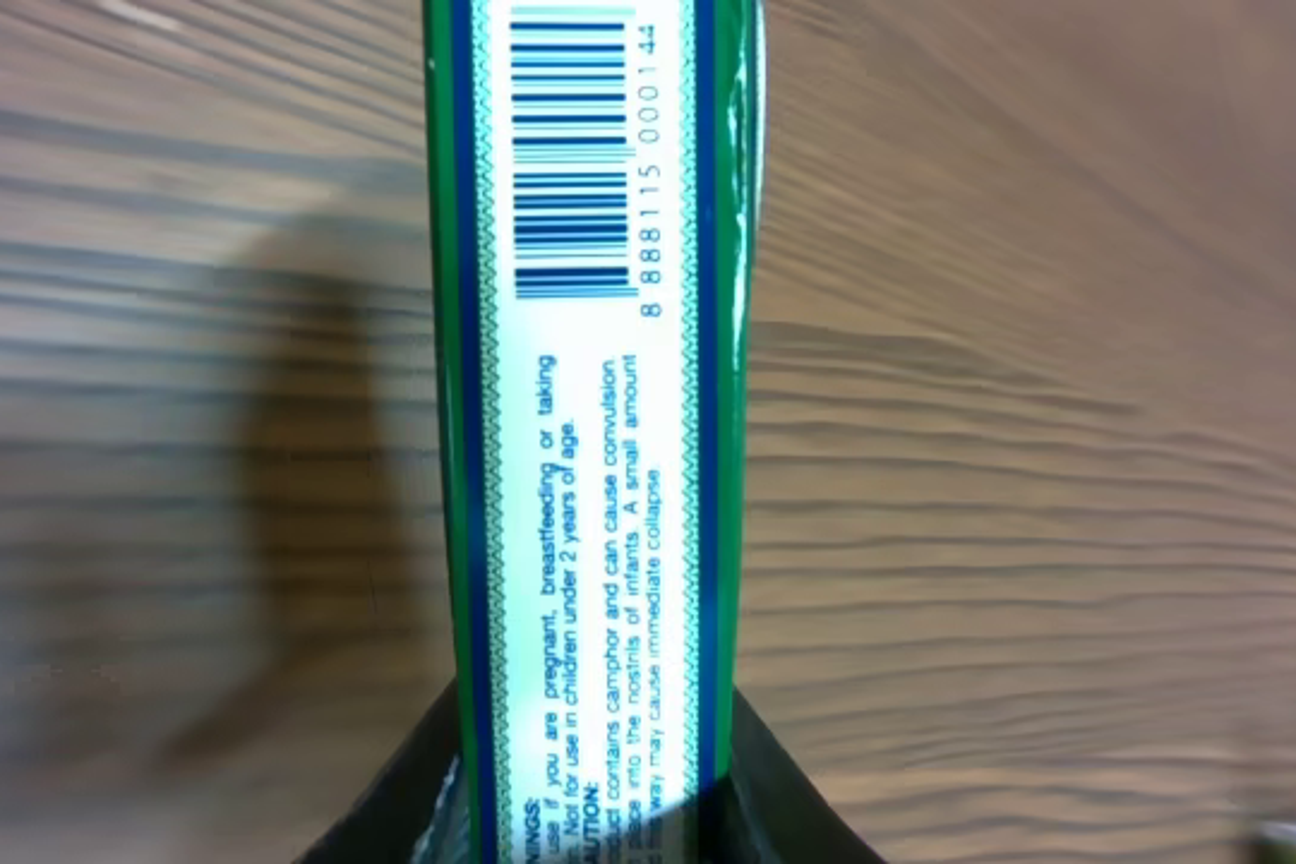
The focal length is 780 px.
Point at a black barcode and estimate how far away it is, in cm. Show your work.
Pixel: (574, 152)
Edges: (511, 154), (631, 152)
Span in the image = sqrt((631 - 511)^2 + (154 - 152)^2) = 120 px
True span ≈ 1.0 cm
Distance = focal length * true span / span in the image = 780 * 1.0 / 120 = 6.5 cm
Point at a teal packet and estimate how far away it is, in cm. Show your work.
Pixel: (594, 97)
Edges: (442, 432), (742, 432)
Span in the image = 742 - 442 = 300 px
True span ≈ 2.7 cm
Distance = focal length * true span / span in the image = 780 * 2.7 / 300 = 7.0 cm
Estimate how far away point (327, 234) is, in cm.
14.3
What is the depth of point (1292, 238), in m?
0.390
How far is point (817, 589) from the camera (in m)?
0.194
